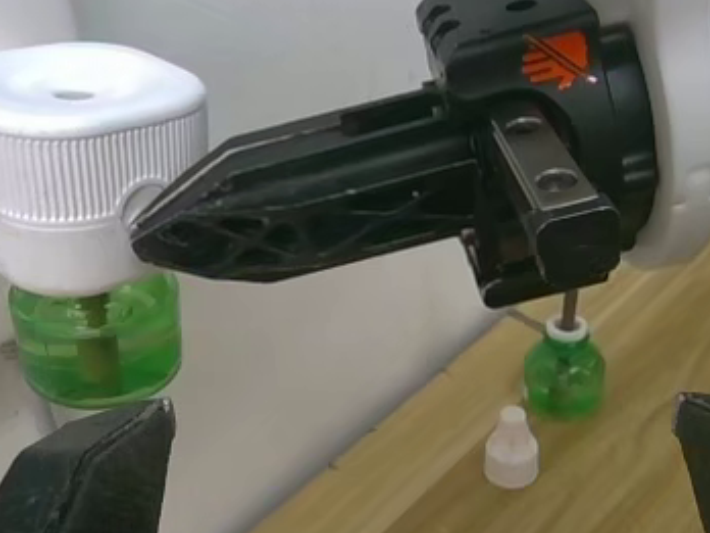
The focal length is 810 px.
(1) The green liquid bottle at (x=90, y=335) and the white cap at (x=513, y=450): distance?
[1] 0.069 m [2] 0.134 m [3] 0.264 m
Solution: [3] 0.264 m
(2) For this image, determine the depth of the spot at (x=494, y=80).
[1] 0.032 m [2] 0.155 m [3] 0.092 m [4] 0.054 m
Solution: [2] 0.155 m
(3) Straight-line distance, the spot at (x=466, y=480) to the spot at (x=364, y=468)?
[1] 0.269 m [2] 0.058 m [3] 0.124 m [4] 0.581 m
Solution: [2] 0.058 m
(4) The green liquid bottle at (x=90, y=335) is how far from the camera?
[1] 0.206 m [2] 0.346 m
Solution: [1] 0.206 m
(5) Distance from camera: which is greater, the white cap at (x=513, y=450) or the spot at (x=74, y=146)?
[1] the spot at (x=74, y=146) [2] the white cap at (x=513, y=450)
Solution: [2] the white cap at (x=513, y=450)
